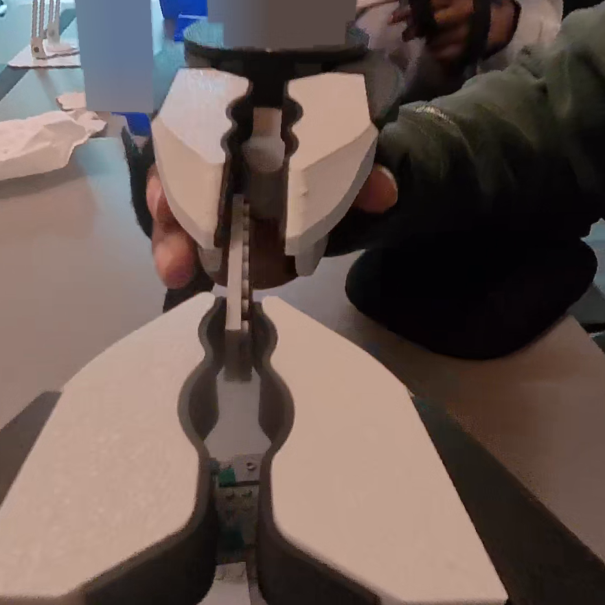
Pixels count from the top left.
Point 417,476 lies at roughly 80 mm from the camera.
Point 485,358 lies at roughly 348 mm from the camera.
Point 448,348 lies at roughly 347 mm from the camera.
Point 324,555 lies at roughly 66 mm from the camera.
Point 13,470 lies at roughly 73 mm from the camera.
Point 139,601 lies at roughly 63 mm from the camera.
